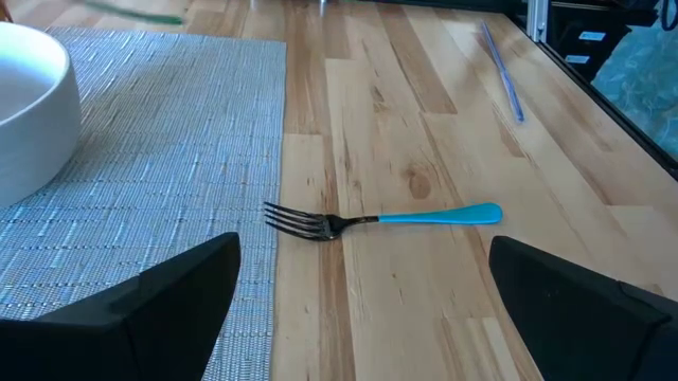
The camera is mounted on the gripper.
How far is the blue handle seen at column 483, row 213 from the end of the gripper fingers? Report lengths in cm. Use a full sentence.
The gap between the jaw tips and the blue handle seen at column 483, row 213 is about 18 cm.
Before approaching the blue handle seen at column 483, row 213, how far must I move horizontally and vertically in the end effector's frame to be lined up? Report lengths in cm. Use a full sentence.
It's 10 cm right and 5 cm down in the gripper's frame.
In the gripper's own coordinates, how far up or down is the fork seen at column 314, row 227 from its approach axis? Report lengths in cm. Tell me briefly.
You'd move 5 cm down.
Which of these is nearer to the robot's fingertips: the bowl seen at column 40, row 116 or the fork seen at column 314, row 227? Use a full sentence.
Considering the bowl seen at column 40, row 116 and the fork seen at column 314, row 227, the one nearest the gripper tips turns out to be the fork.
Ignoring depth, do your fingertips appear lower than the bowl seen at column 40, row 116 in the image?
Yes.
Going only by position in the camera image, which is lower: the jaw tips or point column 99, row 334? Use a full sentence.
Point column 99, row 334 is lower in the camera image.
